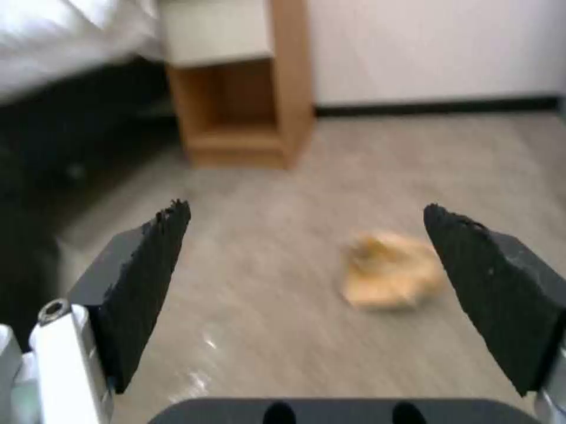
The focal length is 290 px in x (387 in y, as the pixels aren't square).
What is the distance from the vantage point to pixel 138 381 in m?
0.470

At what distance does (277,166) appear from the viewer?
946 millimetres

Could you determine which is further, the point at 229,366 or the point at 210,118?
the point at 210,118

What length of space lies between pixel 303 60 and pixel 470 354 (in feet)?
2.778

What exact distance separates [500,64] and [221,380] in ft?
3.642

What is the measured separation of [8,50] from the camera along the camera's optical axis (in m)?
0.587

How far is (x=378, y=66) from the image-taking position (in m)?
1.069

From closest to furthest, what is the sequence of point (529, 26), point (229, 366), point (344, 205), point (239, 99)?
point (229, 366) < point (344, 205) < point (529, 26) < point (239, 99)

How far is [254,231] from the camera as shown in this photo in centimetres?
72.1

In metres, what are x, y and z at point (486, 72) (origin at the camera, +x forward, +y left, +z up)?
(0.962, -0.688, 0.358)

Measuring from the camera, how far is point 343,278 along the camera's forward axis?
1.851ft

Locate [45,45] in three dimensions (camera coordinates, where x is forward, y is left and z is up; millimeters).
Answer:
(642, 538, 286)

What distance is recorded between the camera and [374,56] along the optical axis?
1.063 metres

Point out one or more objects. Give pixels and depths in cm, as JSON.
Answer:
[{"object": "tan paper bag", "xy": [391, 277], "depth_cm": 49.3}]

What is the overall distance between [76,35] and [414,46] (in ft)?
3.366

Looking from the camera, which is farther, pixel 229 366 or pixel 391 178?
pixel 391 178

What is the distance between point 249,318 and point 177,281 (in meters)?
0.203

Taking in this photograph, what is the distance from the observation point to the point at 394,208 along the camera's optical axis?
701 mm
